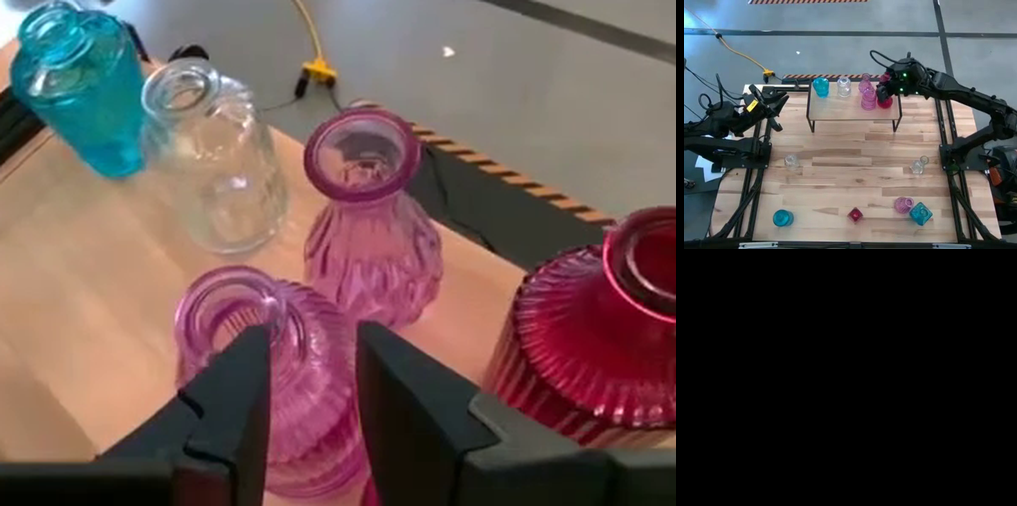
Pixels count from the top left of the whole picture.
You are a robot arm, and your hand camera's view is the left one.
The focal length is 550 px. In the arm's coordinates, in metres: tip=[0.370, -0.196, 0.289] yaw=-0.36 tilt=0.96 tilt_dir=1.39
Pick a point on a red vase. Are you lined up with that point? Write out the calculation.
Red vase: at (649, 310)
Spot straight below the gripper: (372, 485)
Offset right in the image ≈ 0.073 m
Offset up in the image ≈ 0.011 m
Image right, in the arm's axes = (cos(yaw), sin(yaw)) = (cos(-0.36), sin(-0.36)) = (0.936, -0.352)
Image up, in the arm's axes = (-sin(yaw), cos(yaw)) = (0.352, 0.936)
Move = offset right × image right + offset up × image up = 0.073 × (0.936, -0.352) + 0.011 × (0.352, 0.936) = (0.072, -0.015) m
Goal = tip + move = (0.370, -0.196) + (0.072, -0.015) = (0.442, -0.211) m
Distance to move = √(0.072² + (-0.015)²) = 0.074 m
Lined up (within 0.02 m)? 0.074 ≥ 0.02, so no
